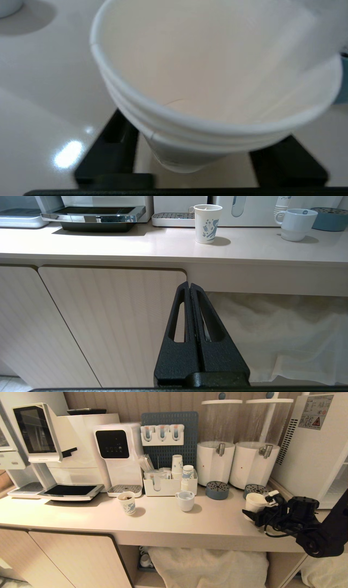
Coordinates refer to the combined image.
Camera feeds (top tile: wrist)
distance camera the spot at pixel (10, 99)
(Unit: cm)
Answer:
approximately 17.2 cm
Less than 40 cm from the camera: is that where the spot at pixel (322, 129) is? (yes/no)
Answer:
yes
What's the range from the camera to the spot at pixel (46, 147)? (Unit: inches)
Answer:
approximately 5.8 in
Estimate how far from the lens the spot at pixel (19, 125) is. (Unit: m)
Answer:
approximately 0.157 m
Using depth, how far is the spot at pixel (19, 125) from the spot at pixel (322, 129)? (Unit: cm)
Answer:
approximately 28.4 cm
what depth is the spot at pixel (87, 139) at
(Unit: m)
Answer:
approximately 0.153 m
